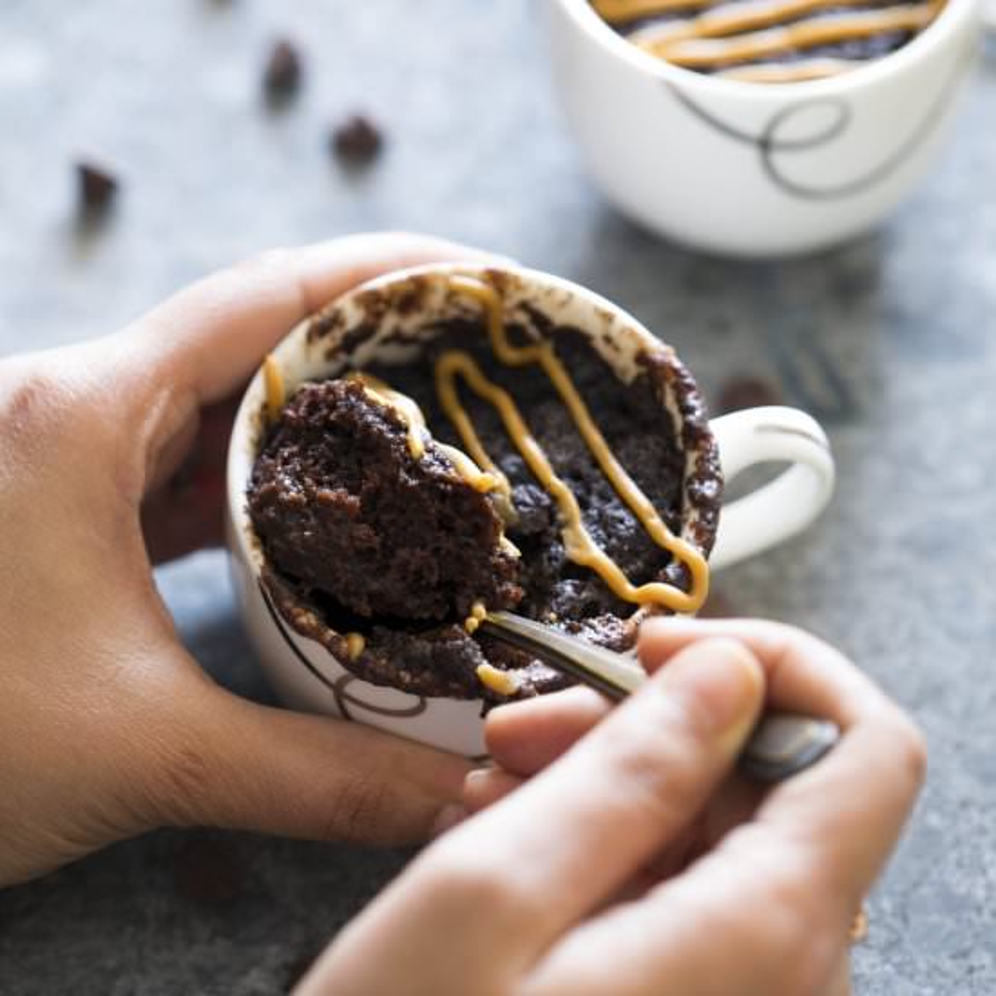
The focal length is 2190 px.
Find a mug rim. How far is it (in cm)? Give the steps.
Pixel: (536, 279)
Edges: (236, 413), (703, 402)
Span in the image = √((703 - 236)² + (413 - 402)²) = 467 px
Real span ≈ 8.8 cm
Depth = focal length × real span / span in the image = 2190 × 8.8 / 467 = 41.3 cm
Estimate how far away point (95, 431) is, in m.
0.426
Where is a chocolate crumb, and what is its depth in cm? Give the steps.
Pixel: (281, 71)
Edges: (277, 102), (287, 40)
Span in the image = √((287 - 277)² + (102 - 40)²) = 63 px
Real span ≈ 1.6 cm
Depth = focal length × real span / span in the image = 2190 × 1.6 / 63 = 55.6 cm
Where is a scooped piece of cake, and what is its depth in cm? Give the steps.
Pixel: (379, 509)
Edges: (270, 430), (509, 607)
Span in the image = √((509 - 270)² + (607 - 430)²) = 297 px
Real span ≈ 5.4 cm
Depth = focal length × real span / span in the image = 2190 × 5.4 / 297 = 39.8 cm
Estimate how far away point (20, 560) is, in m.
0.414
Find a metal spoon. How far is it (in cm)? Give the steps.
Pixel: (625, 678)
Edges: (484, 620), (817, 757)
Span in the image = √((817 - 484)² + (757 - 620)²) = 360 px
Real span ≈ 6.1 cm
Depth = focal length × real span / span in the image = 2190 × 6.1 / 360 = 37.1 cm
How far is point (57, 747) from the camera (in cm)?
40.5
